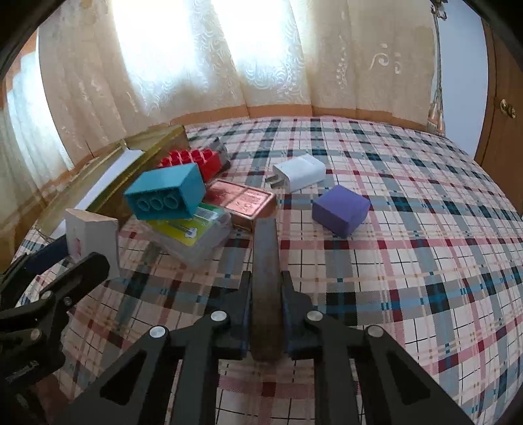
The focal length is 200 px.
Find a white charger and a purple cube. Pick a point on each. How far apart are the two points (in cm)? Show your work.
White charger: at (302, 171), depth: about 19.6 cm
Purple cube: at (340, 210), depth: about 15.4 cm
Difference across the image: about 4.8 cm
Depth difference = 19.6 - 15.4 = 4.2 cm
Total distance = sqrt(difference across the image^2 + depth difference^2) = sqrt(4.8^2 + 4.2^2) = 6.4 cm
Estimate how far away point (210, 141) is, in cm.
35.3
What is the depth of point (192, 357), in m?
0.054
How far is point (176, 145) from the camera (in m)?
0.286
